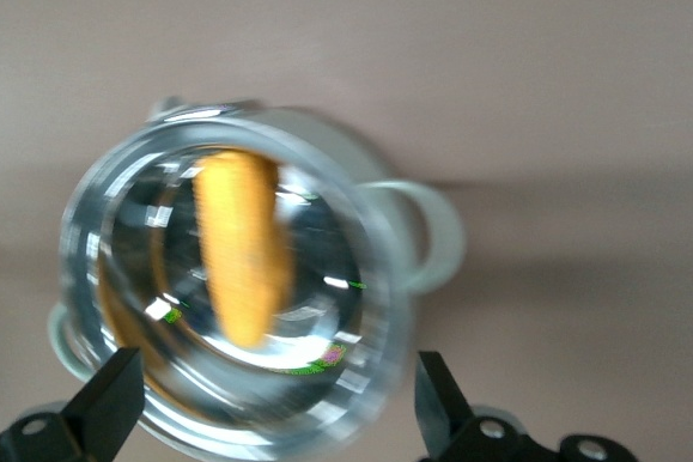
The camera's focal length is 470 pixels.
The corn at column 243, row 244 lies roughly 0.168 meters from the fingertips.
